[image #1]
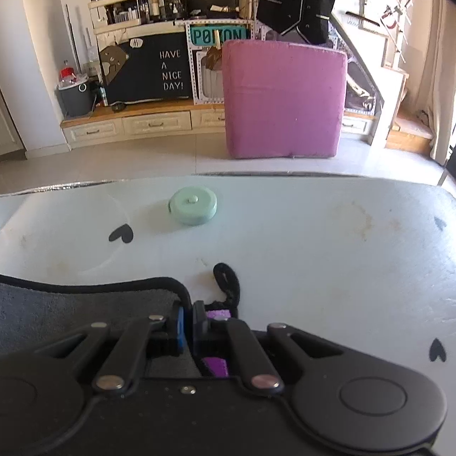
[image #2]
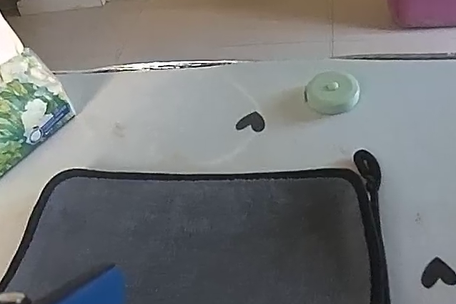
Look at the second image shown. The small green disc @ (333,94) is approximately 2.0 inches in width.
